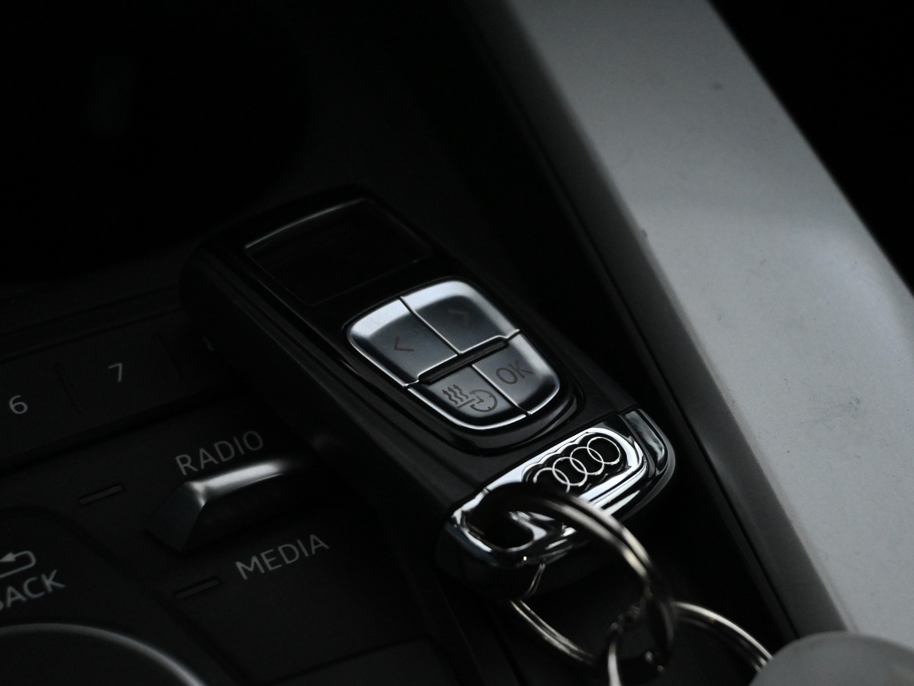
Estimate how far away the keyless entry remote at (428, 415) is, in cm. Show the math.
Endpoints: (236, 226), (593, 561)
True size: about 7.7 cm
Apparent size = sqrt((593 - 236)^2 + (561 - 226)^2) = 490 px
Focal length: about 1750 px
Distance from the camera = focal length * true size / apparent size = 1750 * 7.7 / 490 = 27.5 cm
